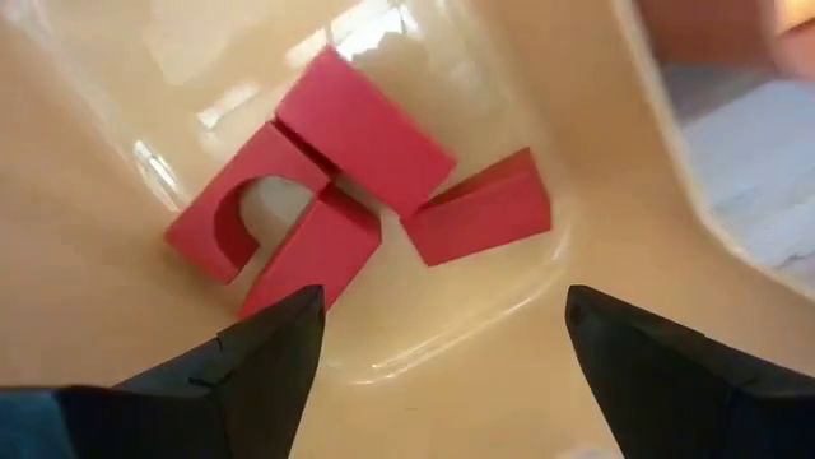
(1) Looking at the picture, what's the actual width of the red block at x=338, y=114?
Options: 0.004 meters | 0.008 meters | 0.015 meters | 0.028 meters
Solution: 0.028 meters
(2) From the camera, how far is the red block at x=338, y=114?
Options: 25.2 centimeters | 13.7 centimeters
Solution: 13.7 centimeters
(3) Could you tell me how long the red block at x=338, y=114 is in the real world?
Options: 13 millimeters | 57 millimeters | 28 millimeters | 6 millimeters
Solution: 57 millimeters
